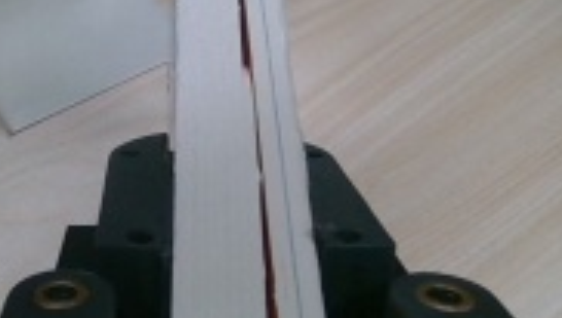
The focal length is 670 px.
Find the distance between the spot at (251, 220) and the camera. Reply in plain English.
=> Close to 8.5 centimetres.
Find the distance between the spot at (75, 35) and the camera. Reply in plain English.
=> Close to 27.6 centimetres.
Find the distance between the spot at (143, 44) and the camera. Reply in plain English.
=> Close to 28.0 centimetres.
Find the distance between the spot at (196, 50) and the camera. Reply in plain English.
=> Close to 10.5 centimetres.
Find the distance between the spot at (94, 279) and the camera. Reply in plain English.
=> Close to 7.4 centimetres.
